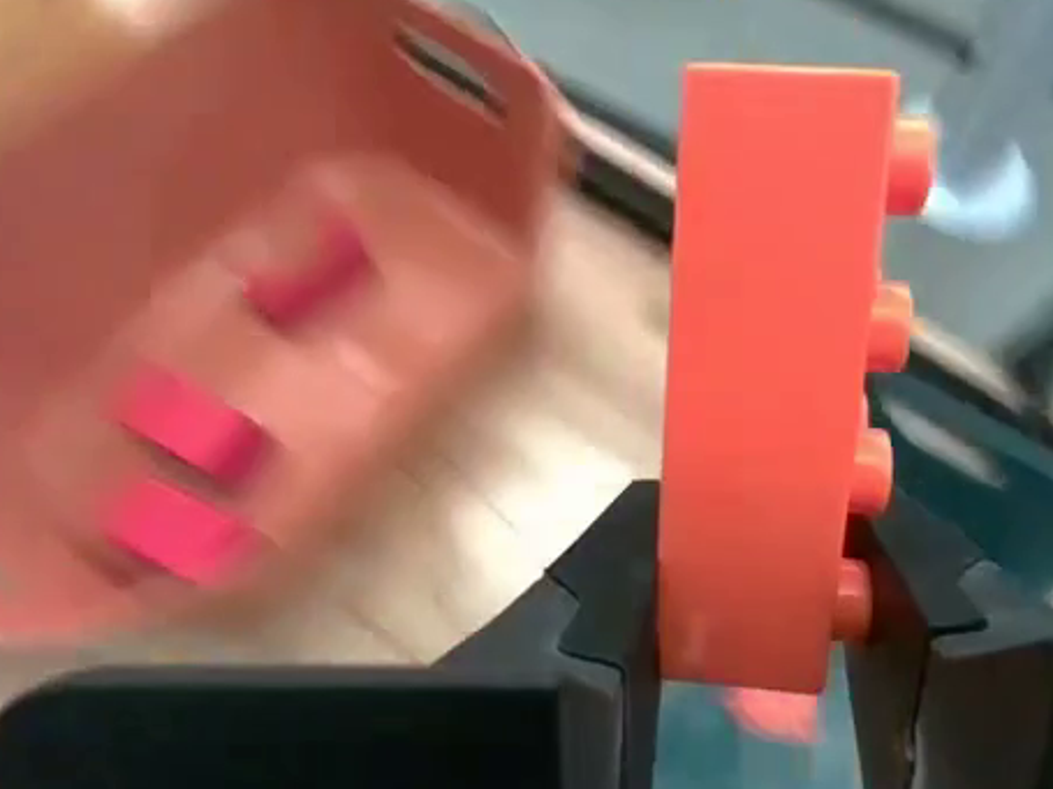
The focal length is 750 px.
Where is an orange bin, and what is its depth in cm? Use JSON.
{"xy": [211, 281], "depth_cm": 39.0}
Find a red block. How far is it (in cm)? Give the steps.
Location: (177, 415)
Opposite edges: (131, 387), (256, 462)
Apparent size = √((256 − 131)² + (462 − 387)²) = 146 px
Actual size ≈ 6.3 cm
Distance = focal length × actual size ÷ apparent size = 750 × 6.3 ÷ 146 = 32.4 cm
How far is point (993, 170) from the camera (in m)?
1.422
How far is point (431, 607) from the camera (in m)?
0.335
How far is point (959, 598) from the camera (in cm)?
6.9
